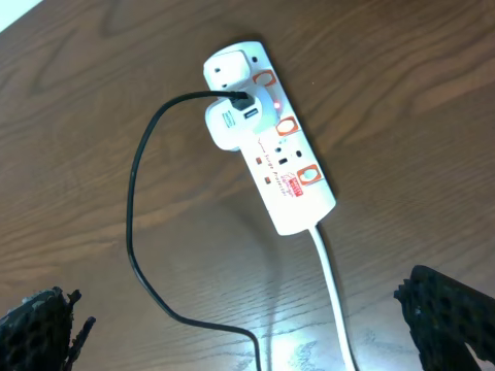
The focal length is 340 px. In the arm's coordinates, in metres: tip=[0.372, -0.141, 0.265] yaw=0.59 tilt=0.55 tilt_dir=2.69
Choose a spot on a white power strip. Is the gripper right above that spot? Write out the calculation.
White power strip: at (298, 204)
Spot straight below the gripper: (299, 228)
Offset right in the image ~ -0.001 m
Offset up in the image ~ 0.024 m
Image right, in the arm's axes = (cos(yaw), sin(yaw)) = (cos(0.59), sin(0.59)) = (0.831, 0.556)
Image up, in the arm's axes = (-sin(yaw), cos(yaw)) = (-0.556, 0.831)
Move = offset right * image right + offset up * image up = -0.001 * (0.831, 0.556) + 0.024 * (-0.556, 0.831) = (-0.014, 0.019) m
Target = tip + move = (0.372, -0.141) + (-0.014, 0.019) = (0.358, -0.122) m
Distance to move = sqrt((-0.014)**2 + 0.019**2) = 0.024 m
Lined up (within 0.02 m)? 0.024 >= 0.02, so no
